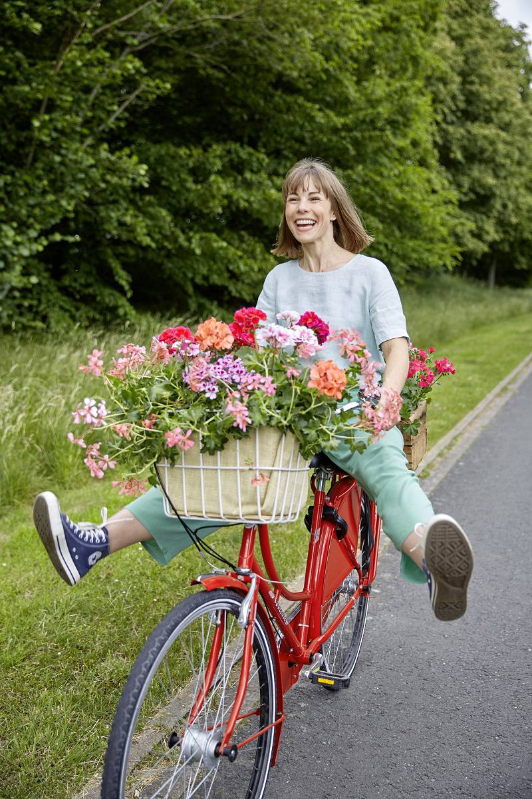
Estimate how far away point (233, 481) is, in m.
1.99
